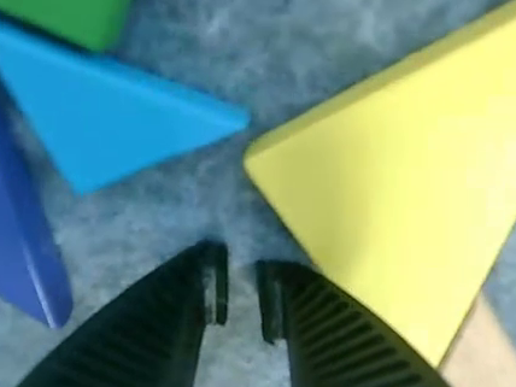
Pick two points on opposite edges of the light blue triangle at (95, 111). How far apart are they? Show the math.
Physical size ≈ 2.6 cm
Endpoints: (70, 181), (114, 61)
Size in pixels = √((114 − 70)² + (181 − 61)²) = 128 px
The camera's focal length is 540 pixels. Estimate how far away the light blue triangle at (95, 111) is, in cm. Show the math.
Distance = focal length × physical size / size in pixels = 540 × 2.6 / 128 = 11.0 cm
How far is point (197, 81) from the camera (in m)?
0.109
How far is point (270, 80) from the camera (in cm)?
10.8
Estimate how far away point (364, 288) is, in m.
0.117
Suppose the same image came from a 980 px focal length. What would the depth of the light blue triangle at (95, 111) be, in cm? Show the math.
Distance = focal length × physical size / size in pixels = 980 × 2.6 / 128 = 19.9 cm
